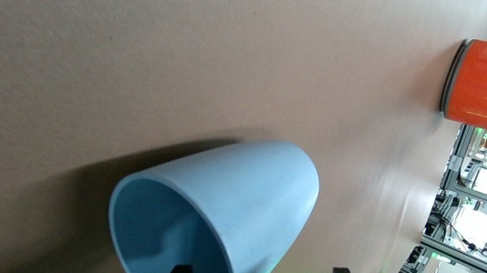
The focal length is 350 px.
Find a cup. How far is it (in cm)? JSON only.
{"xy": [223, 210], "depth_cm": 14.2}
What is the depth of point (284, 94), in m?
0.255
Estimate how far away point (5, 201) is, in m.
0.128
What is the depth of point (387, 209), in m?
0.687
